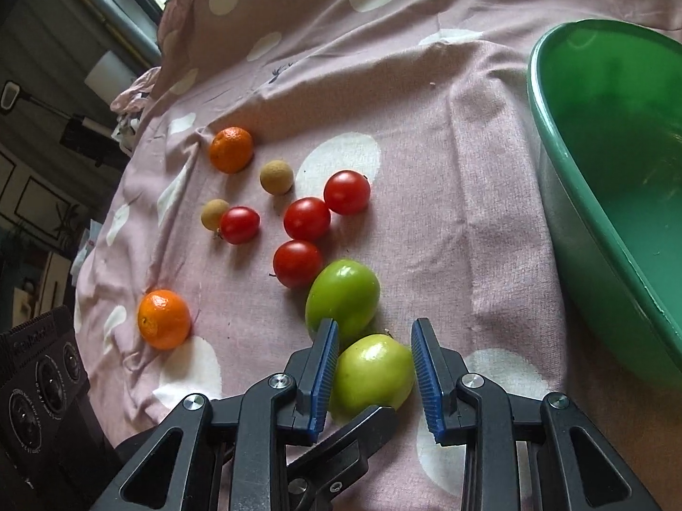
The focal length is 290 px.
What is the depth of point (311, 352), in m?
0.094
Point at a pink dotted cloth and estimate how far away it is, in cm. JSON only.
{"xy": [427, 23], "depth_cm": 25.1}
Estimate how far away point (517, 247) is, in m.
0.114
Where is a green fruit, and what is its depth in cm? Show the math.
Position in the image: (343, 295)
Endpoints: (311, 286), (371, 318)
Span in the image = sqrt((371 - 311)^2 + (318 - 286)^2) = 68 px
Physical span ≈ 3.2 cm
Distance from the camera = focal length * physical span / span in the image = 290 * 3.2 / 68 = 13.6 cm
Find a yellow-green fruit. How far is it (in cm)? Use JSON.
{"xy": [277, 177], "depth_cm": 19.9}
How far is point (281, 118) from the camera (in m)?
0.235
